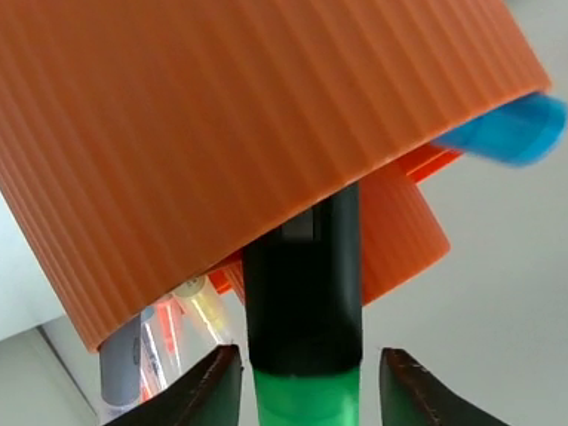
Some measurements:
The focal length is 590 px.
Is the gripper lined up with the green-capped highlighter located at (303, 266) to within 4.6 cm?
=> Yep
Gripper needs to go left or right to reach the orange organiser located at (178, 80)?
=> left
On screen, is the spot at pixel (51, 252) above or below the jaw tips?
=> Above
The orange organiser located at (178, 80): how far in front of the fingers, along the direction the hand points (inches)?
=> 0.5
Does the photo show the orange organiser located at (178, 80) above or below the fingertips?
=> Above
